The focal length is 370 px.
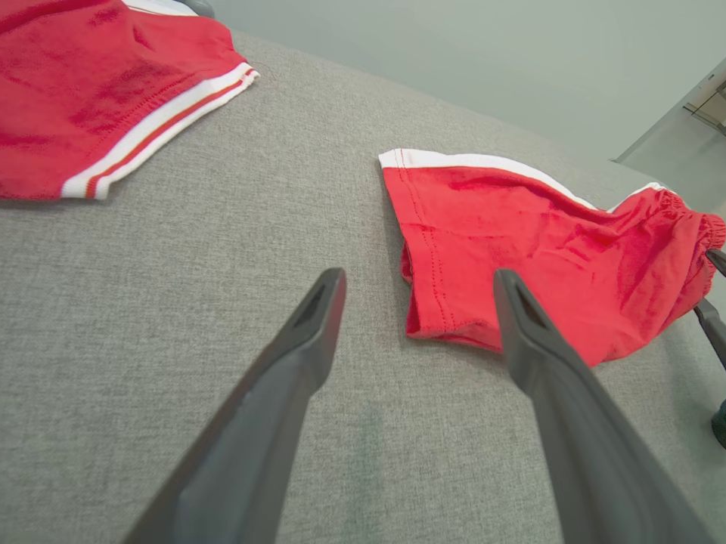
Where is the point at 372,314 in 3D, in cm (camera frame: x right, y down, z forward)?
(0.6, 2.1, 18.5)

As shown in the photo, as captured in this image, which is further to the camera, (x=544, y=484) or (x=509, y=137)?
(x=509, y=137)

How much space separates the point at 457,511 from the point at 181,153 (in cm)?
21.8

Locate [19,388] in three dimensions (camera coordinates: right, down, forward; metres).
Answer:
(-0.113, 0.038, 0.130)

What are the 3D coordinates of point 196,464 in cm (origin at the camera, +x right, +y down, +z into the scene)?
(-2.5, 2.9, 5.9)

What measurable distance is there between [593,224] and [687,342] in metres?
0.148

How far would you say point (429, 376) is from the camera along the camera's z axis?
0.180 m

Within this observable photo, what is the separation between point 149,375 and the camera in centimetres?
14.4

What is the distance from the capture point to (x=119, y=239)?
16.3cm

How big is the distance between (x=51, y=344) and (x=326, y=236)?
0.117 m

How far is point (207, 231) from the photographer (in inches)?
7.04

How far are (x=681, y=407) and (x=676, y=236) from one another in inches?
4.94

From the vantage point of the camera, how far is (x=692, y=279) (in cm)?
23.6

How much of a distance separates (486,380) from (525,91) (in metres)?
0.683

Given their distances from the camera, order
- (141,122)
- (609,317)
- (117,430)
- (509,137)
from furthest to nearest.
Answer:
(509,137), (609,317), (141,122), (117,430)

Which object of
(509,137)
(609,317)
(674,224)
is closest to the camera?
(609,317)

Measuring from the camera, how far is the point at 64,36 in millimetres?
168

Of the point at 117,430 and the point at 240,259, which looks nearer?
the point at 117,430

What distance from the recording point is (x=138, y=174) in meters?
0.183

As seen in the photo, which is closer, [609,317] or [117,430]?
[117,430]

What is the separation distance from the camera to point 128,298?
0.503 ft

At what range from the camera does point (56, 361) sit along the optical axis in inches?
5.38

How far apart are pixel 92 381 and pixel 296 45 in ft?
1.985
